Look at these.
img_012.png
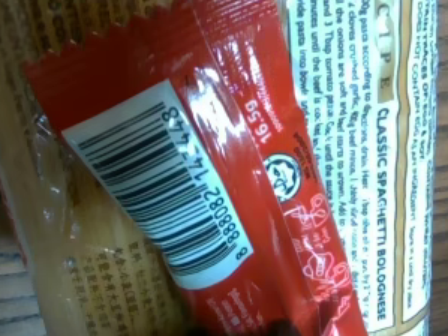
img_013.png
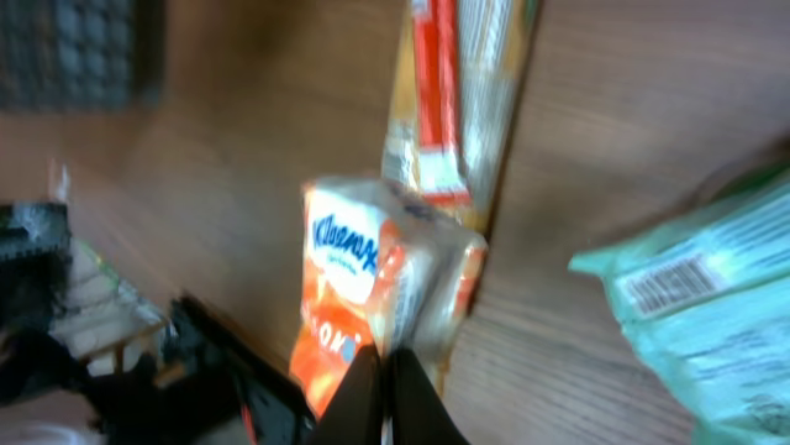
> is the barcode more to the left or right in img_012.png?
Left
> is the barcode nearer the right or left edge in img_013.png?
Right
